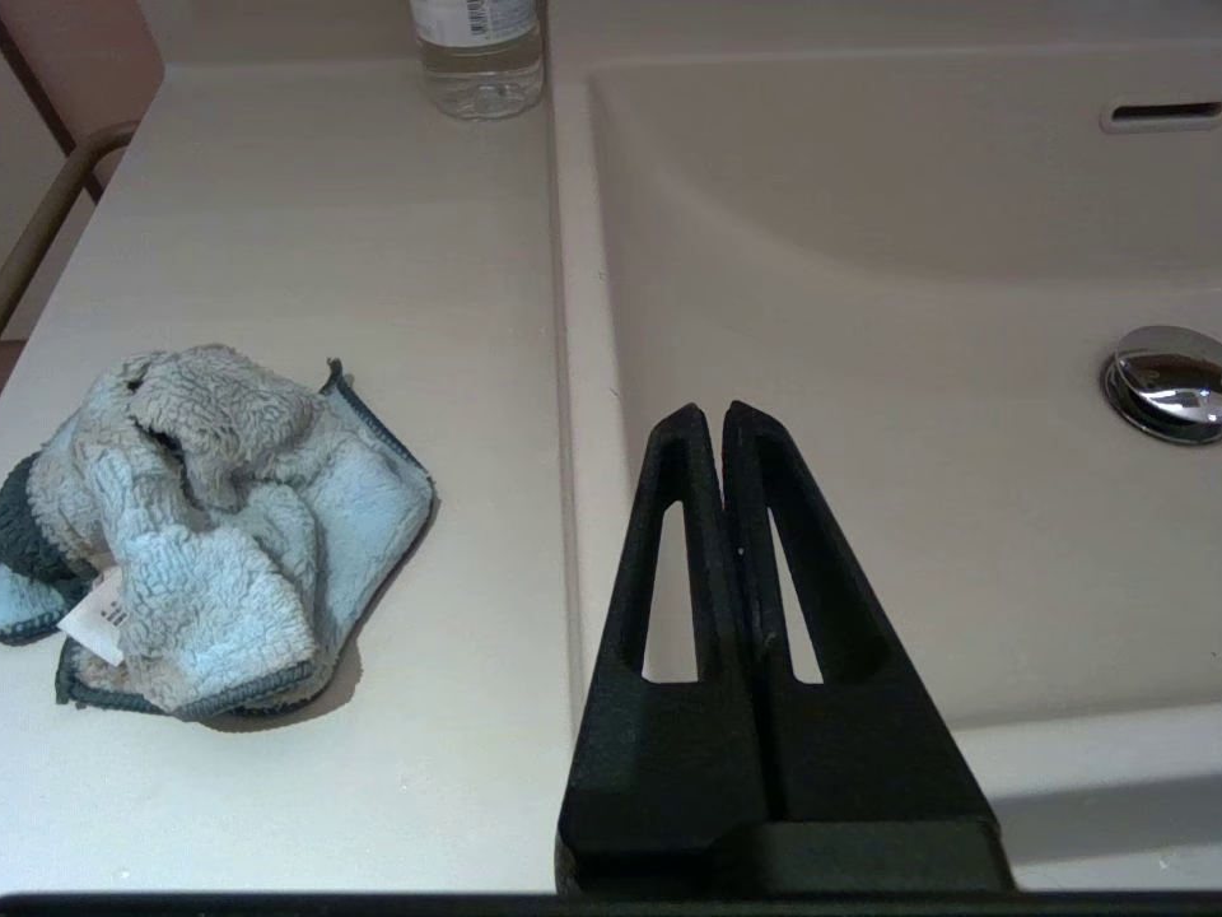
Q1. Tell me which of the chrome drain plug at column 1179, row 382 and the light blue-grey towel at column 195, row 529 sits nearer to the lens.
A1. The light blue-grey towel

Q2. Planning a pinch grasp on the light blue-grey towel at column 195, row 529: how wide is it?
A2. 14 cm

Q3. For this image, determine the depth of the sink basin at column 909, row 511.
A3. 34 cm

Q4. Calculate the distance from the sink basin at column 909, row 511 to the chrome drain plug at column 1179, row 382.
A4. 16 cm

